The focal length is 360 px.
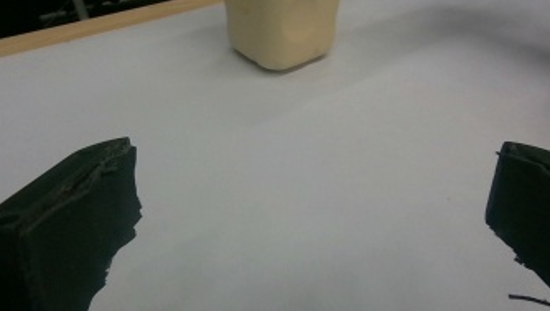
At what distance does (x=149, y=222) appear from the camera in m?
0.205

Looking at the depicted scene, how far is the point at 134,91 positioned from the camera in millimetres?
300

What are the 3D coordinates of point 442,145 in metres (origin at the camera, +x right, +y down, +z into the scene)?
(0.118, -0.007, 0.251)

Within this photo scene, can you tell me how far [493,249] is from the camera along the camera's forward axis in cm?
19.3

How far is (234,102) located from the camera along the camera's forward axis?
0.942ft

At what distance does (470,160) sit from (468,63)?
0.140 m

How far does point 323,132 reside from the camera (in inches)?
10.30

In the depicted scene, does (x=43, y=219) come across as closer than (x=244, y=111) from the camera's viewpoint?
Yes

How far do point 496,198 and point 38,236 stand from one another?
94mm

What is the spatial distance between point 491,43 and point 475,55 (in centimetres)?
3.7

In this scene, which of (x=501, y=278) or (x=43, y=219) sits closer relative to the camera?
(x=43, y=219)

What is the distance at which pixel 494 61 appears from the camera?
337 millimetres

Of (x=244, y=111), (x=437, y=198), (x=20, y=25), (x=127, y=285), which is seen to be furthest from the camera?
(x=20, y=25)

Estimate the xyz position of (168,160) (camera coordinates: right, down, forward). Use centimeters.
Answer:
(-7.1, 0.3, 24.1)

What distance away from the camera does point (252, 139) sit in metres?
0.257

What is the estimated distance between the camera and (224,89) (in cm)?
30.1

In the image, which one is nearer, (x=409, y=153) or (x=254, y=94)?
(x=409, y=153)

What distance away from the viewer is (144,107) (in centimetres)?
28.3

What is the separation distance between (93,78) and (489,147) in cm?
32.5

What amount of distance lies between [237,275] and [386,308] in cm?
7.3

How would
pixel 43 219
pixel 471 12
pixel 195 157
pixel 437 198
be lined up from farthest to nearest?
1. pixel 471 12
2. pixel 195 157
3. pixel 437 198
4. pixel 43 219

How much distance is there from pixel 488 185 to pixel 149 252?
0.207m

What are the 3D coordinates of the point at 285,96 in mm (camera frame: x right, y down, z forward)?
(9, -49, 295)
